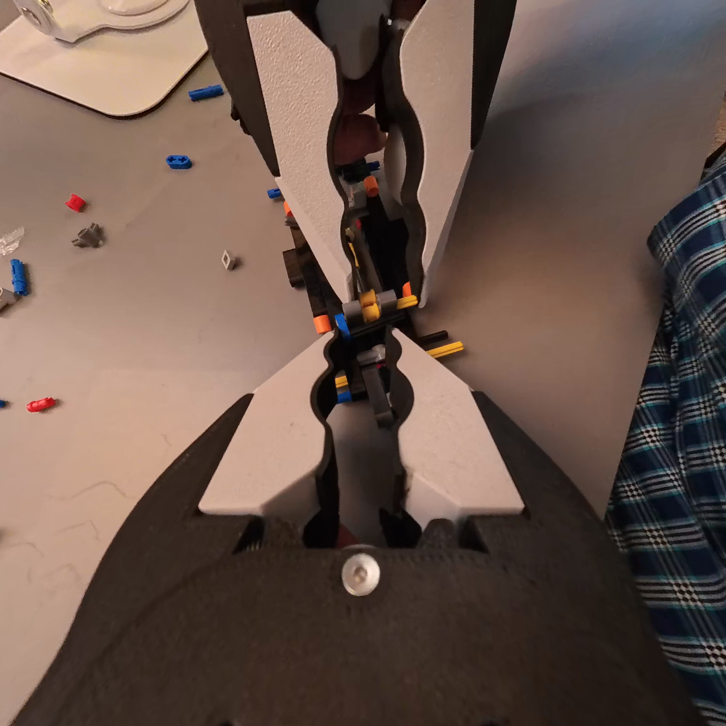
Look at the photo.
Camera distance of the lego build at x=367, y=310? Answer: 14.2 centimetres.
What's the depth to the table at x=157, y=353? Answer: 16.7 centimetres.
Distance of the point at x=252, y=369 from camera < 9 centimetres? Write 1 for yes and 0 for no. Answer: 0
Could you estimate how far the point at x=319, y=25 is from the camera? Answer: 10.7 centimetres.
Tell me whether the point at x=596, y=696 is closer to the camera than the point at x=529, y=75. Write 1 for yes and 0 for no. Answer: 1
